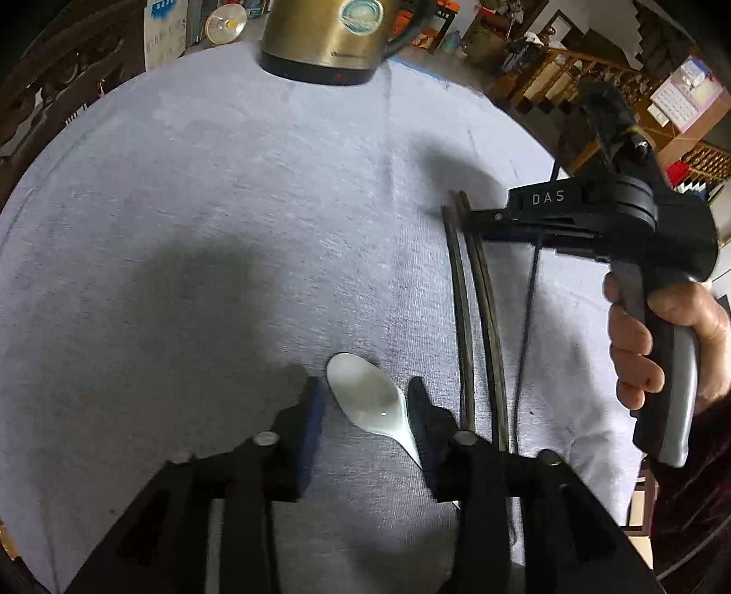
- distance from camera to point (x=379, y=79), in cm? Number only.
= 30.7
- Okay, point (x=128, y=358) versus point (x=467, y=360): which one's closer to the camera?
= point (x=128, y=358)
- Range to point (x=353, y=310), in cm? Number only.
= 15.8
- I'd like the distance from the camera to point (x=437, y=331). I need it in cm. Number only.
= 17.0
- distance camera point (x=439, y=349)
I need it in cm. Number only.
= 16.6
